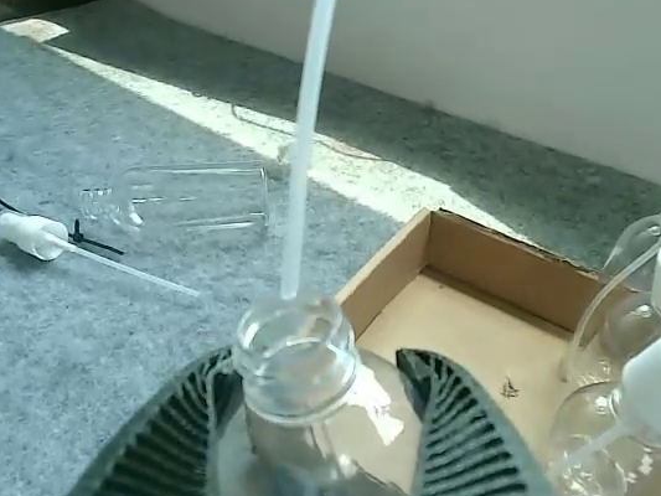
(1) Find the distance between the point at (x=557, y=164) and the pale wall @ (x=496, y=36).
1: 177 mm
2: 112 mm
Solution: 2
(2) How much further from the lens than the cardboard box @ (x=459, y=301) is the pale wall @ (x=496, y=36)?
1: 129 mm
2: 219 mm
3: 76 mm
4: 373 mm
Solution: 1
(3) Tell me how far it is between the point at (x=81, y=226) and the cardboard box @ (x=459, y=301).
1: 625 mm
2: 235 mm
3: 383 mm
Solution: 2
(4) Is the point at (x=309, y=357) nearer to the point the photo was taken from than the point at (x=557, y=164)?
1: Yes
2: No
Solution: 1
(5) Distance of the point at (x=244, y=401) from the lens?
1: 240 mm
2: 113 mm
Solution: 2
